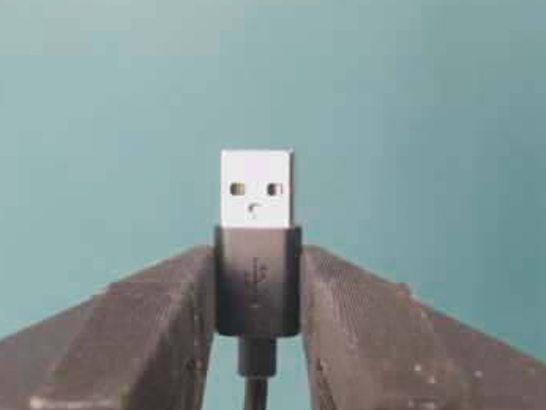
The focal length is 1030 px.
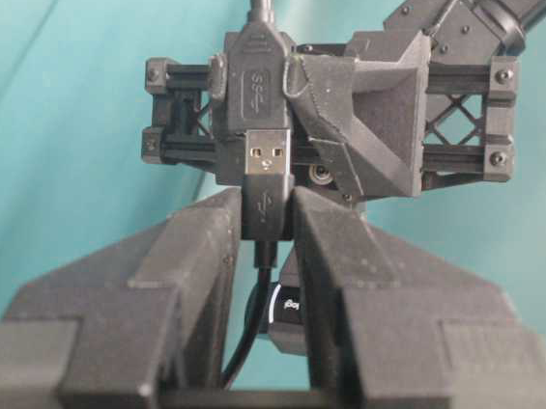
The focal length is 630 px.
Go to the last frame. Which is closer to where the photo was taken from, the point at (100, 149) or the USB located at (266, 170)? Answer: Should be the USB located at (266, 170).
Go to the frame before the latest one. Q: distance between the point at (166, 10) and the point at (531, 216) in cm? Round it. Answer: Roughly 15 cm in a straight line.
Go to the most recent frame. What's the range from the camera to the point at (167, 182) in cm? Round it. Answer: The depth is 65 cm.
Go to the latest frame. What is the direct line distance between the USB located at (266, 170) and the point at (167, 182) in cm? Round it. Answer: I get 49 cm.
